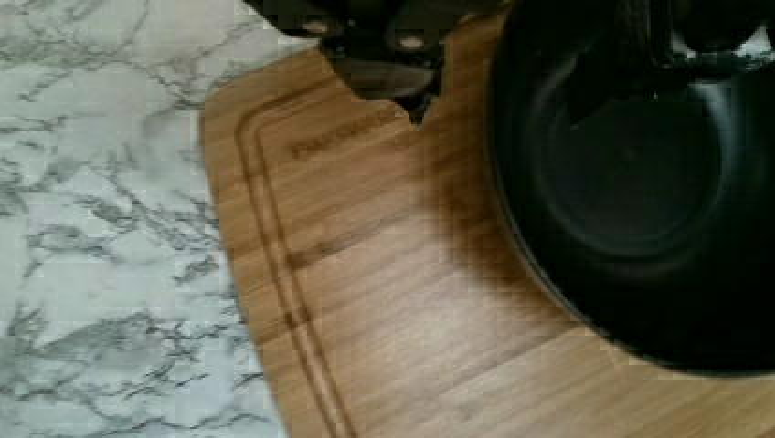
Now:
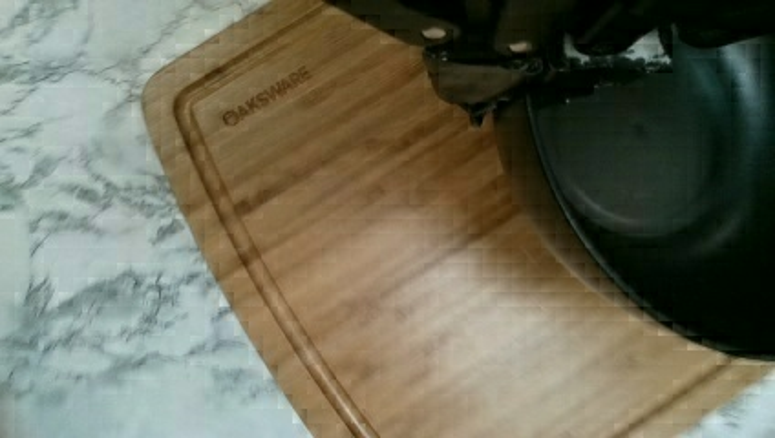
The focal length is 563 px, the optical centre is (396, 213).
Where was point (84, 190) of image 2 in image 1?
[106, 206]
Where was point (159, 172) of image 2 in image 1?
[202, 198]
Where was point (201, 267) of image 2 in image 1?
[232, 318]
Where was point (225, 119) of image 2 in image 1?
[296, 151]
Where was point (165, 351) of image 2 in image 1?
[171, 419]
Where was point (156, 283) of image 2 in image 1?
[174, 331]
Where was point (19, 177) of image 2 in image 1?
[27, 178]
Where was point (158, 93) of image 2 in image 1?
[221, 109]
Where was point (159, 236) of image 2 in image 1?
[188, 273]
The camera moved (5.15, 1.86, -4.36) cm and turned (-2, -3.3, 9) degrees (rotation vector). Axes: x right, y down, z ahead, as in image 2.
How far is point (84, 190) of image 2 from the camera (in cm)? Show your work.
In image 1: (106, 206)
Lens distortion: small
Corrected for the turn = (106, 206) rotated by (2, 3.3, -9) degrees = (147, 229)
Parallax in x = 147 - 84 = 63 px
Pixels from centre = 147 - 396 = -249 px
Depth = (focal length * move right - pixels from centre * move ahead) / parallax = (563 * 5.15 - (-249) * (-4.36)) / 63 = (2899.45 - 1085.64) / 63 = 1813.81 / 63 = 28.8 cm
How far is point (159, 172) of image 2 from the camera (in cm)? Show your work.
In image 1: (202, 198)
Lens distortion: small
Corrected for the turn = (202, 198) rotated by (2, 3.3, -9) degrees = (236, 206)
Parallax in x = 236 - 159 = 77 px
Pixels from centre = 236 - 396 = -160 px
Depth = (focal length * move right - pixels from centre * move ahead) / parallax = (563 * 5.15 - (-160) * (-4.36)) / 77 = (2899.45 - 697.6) / 77 = 2201.85 / 77 = 28.6 cm
